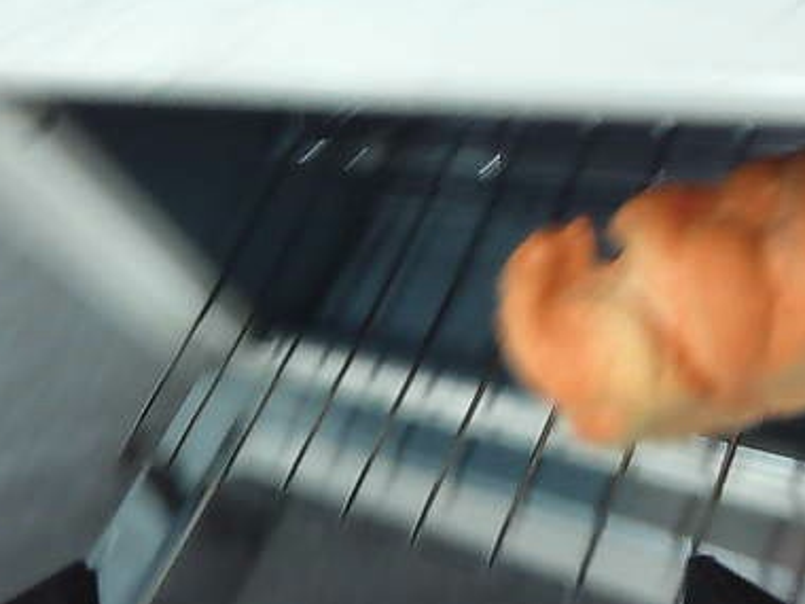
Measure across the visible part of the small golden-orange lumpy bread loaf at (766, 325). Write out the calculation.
Actual size: about 5.4 cm
Edges: (726, 179), (790, 412)
Apparent size = sqrt((790 - 726)^2 + (412 - 179)^2) = 242 px
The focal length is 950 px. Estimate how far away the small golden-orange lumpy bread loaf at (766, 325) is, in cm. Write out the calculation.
Depth = focal length * actual size / apparent size = 950 * 5.4 / 242 = 21.2 cm
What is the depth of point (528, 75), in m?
0.141
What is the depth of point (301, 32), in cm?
16.9
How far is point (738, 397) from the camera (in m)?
0.209
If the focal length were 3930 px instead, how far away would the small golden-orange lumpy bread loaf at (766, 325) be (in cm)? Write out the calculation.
Depth = focal length * actual size / apparent size = 3930 * 5.4 / 242 = 87.7 cm
